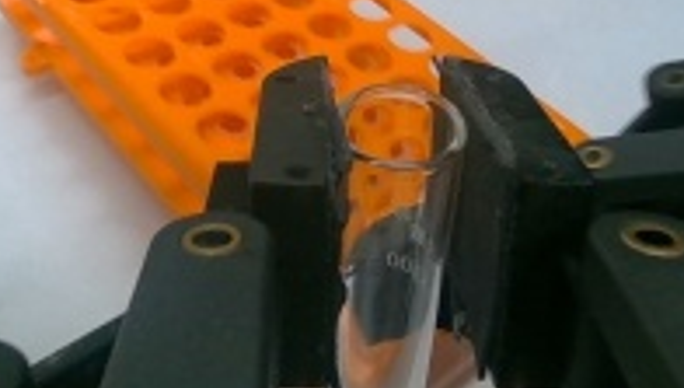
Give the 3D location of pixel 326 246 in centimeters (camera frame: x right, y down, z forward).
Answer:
(-0.2, 0.5, 8.3)

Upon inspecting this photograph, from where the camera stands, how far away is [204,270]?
69 mm

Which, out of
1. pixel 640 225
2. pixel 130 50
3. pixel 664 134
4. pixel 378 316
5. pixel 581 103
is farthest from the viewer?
pixel 581 103

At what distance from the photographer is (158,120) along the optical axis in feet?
0.798

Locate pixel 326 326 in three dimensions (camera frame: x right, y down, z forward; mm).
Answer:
(-2, 15, 86)

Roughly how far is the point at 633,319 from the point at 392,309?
0.127 ft

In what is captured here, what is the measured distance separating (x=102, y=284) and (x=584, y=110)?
22.6cm

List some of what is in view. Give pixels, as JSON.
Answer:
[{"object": "clear glass test tube", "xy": [385, 249]}]

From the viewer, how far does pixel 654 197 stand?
0.383 feet

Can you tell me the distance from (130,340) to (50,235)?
0.731ft

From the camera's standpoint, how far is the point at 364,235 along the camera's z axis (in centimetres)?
9.4

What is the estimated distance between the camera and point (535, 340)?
87mm

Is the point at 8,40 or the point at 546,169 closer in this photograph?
the point at 546,169

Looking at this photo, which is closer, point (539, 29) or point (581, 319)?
point (581, 319)

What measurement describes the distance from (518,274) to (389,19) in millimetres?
228

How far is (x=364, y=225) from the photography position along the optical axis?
9.3 centimetres

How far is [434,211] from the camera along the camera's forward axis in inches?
3.69

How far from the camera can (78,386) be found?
7.1cm
